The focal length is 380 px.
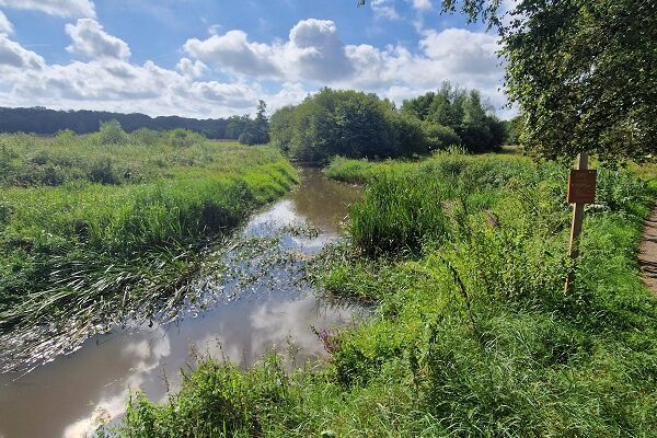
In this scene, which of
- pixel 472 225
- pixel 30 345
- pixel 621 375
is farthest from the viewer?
pixel 472 225

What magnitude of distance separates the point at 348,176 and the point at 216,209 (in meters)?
13.3

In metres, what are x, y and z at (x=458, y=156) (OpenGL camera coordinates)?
(6.57, 3.19, -19.27)

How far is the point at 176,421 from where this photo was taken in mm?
3799

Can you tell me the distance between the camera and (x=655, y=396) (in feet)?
10.2

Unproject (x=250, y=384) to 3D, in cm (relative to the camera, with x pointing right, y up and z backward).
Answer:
(-89, -188, -432)

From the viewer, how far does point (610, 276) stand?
18.4ft

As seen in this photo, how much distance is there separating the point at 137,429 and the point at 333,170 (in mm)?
23587

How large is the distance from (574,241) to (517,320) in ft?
4.98

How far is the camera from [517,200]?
9.64 m

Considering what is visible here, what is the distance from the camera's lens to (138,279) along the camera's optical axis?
8125mm

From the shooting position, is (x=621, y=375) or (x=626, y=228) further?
(x=626, y=228)

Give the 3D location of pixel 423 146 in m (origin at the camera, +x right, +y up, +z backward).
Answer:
(8.92, 6.86, -35.84)

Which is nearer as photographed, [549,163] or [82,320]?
[82,320]

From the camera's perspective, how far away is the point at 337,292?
25.4ft

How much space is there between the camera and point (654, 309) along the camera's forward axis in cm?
461

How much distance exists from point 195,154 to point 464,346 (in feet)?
77.0

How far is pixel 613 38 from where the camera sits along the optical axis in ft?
11.5

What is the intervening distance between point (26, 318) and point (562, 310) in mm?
8282

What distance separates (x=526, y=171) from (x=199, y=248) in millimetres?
12311

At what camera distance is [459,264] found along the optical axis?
5.81m

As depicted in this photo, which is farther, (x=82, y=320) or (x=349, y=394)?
(x=82, y=320)

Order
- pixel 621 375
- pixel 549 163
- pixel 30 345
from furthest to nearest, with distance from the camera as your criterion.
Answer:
1. pixel 549 163
2. pixel 30 345
3. pixel 621 375
